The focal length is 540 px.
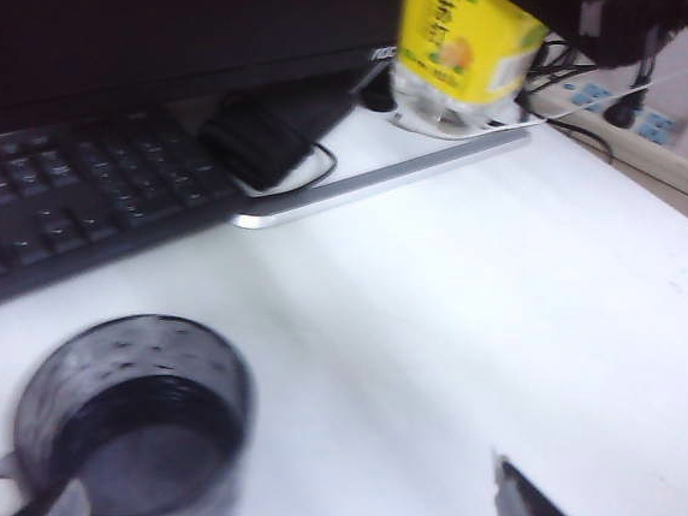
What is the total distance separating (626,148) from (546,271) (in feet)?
1.078

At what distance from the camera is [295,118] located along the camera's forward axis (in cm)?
44.2

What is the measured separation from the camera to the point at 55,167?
0.357 m

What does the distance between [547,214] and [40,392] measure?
0.402 meters

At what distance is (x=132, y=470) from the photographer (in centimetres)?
24.5

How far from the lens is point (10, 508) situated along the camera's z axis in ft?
0.779

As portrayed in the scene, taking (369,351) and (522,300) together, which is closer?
(369,351)

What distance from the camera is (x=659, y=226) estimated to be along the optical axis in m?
0.482

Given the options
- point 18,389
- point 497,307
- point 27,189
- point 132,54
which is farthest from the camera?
point 497,307

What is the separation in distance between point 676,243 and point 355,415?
338mm

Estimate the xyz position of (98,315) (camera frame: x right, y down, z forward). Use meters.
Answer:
(-0.142, 0.033, 0.315)

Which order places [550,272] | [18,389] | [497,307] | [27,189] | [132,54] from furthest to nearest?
[550,272], [497,307], [27,189], [132,54], [18,389]

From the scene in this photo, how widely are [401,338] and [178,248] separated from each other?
0.158m

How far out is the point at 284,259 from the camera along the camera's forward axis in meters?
0.374

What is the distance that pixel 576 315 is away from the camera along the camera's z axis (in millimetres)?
387

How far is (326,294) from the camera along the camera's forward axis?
0.359 m

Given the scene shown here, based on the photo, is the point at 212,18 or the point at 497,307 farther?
the point at 497,307

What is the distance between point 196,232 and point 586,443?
0.278 m

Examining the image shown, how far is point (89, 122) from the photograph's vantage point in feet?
1.296

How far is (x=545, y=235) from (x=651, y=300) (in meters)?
0.090

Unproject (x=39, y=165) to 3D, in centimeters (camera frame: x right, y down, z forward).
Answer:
(-19.7, -6.0, 35.5)

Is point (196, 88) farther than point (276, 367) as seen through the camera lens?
Yes

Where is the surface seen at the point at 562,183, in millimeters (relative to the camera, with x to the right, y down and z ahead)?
(200, -68, 504)
